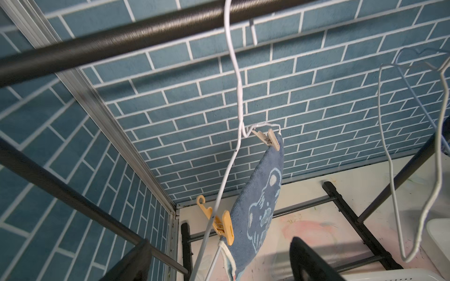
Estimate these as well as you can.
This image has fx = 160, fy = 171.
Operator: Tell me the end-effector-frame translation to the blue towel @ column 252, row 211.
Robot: 5.7 centimeters to the right, 12.8 centimeters down, 14.1 centimeters forward
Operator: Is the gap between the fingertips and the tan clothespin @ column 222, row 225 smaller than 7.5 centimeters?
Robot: No
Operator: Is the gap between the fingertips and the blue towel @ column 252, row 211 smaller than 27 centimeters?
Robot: Yes
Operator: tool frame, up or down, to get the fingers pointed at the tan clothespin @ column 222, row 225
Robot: Down
